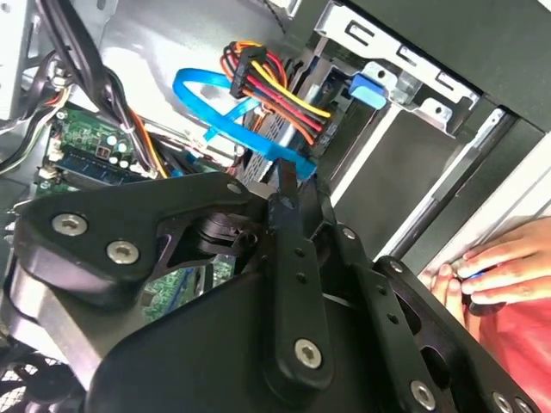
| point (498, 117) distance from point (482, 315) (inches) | 14.0 |
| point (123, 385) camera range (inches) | 2.1 |
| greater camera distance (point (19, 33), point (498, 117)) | point (498, 117) |
